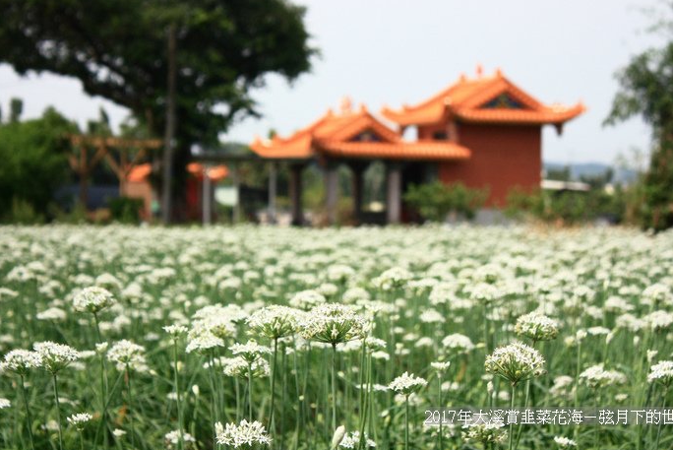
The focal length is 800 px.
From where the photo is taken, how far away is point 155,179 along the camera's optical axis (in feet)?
94.1

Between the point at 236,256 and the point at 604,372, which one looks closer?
the point at 604,372

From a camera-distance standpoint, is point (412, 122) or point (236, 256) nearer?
point (236, 256)

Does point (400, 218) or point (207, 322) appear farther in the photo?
point (400, 218)

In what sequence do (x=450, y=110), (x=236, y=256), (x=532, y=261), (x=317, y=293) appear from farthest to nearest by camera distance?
1. (x=450, y=110)
2. (x=236, y=256)
3. (x=532, y=261)
4. (x=317, y=293)

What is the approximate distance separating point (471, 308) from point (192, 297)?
2249mm

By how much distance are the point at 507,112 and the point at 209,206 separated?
12.2m

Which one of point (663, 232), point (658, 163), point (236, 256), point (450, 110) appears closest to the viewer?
point (236, 256)

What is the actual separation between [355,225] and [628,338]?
22.3m

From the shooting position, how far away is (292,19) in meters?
28.6

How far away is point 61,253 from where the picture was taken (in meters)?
9.28

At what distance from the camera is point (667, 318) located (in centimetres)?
371

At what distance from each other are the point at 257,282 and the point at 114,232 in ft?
24.3

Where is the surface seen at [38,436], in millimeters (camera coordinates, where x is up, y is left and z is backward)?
(-1053, 1482, -4014)

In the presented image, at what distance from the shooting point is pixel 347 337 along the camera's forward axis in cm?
248

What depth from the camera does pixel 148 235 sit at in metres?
12.6

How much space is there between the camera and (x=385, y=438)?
3.19m

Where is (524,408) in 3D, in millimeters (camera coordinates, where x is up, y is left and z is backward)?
(-703, -724, -3065)

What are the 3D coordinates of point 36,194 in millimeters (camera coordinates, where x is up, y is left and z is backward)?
(919, 9004, -24093)

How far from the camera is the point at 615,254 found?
353 inches

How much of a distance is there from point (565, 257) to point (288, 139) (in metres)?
25.0

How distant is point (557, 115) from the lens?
28990 millimetres

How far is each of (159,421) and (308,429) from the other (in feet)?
3.65
